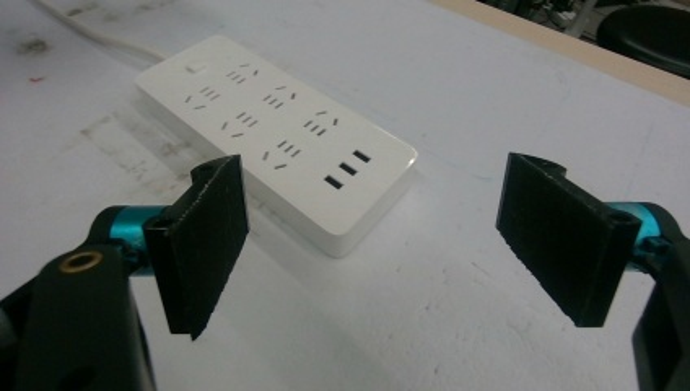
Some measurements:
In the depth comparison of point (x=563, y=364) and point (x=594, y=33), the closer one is point (x=563, y=364).
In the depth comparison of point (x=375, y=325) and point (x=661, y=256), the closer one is point (x=661, y=256).
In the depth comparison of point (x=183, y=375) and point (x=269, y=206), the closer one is point (x=183, y=375).
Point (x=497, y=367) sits 18.8 cm from the camera.
